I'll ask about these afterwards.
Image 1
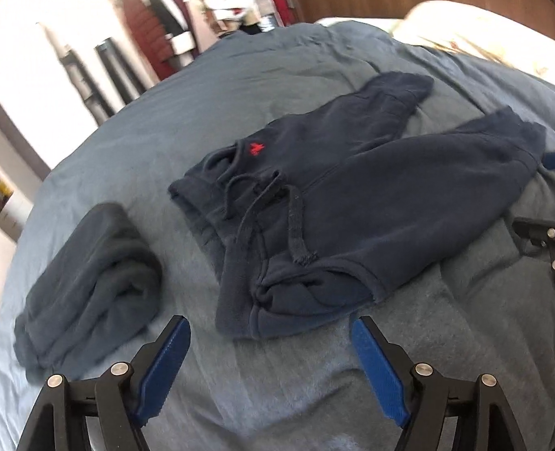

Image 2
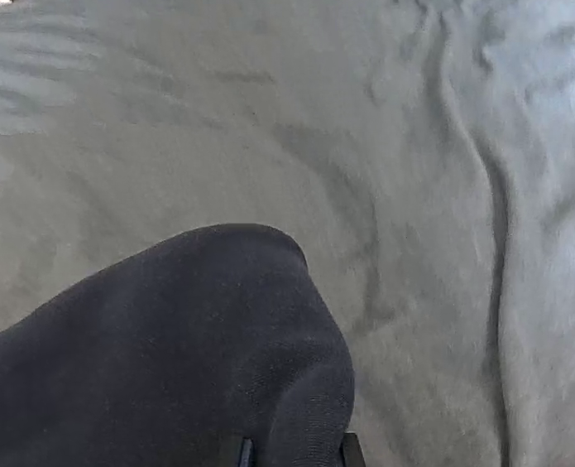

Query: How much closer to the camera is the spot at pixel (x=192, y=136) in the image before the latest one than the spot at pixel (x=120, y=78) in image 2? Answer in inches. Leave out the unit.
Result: 3.9
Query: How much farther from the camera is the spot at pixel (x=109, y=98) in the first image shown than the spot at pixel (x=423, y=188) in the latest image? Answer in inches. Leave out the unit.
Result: 40.7
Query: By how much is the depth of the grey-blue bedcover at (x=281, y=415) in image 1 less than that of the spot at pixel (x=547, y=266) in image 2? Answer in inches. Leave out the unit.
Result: 5.8
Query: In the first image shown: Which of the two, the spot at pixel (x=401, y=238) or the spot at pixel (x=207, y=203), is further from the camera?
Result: spot at pixel (x=207, y=203)
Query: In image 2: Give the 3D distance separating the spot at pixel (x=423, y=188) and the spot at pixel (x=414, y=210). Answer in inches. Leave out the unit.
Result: 0.9
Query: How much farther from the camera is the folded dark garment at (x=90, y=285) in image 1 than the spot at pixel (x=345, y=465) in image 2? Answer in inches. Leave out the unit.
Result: 4.2
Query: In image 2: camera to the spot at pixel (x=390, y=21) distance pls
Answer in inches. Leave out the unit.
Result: 23.0
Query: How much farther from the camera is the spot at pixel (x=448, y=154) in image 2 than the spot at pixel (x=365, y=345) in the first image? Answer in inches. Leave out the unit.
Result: 10.8
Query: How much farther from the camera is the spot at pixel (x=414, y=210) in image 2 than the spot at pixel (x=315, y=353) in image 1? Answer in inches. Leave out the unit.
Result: 6.7
